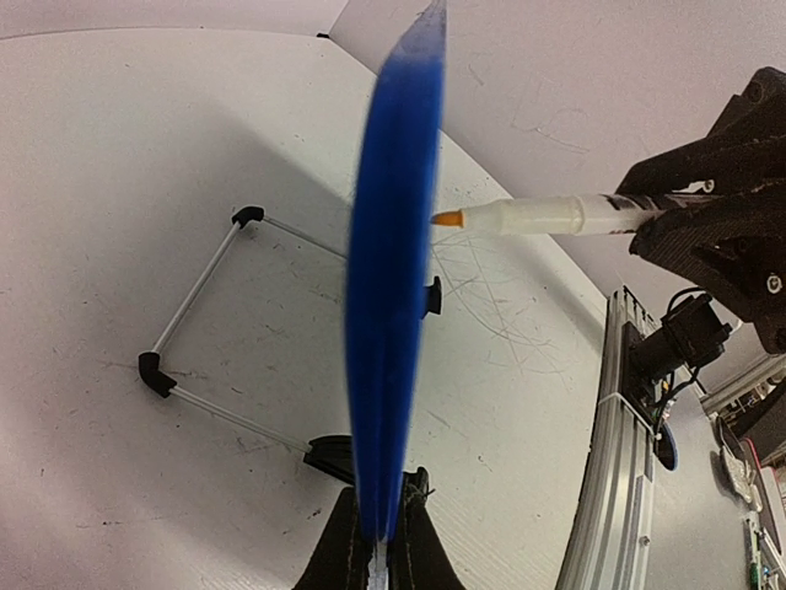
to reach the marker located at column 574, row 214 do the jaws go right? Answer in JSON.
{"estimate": true}
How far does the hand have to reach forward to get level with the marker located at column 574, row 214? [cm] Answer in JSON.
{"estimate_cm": 2.5}
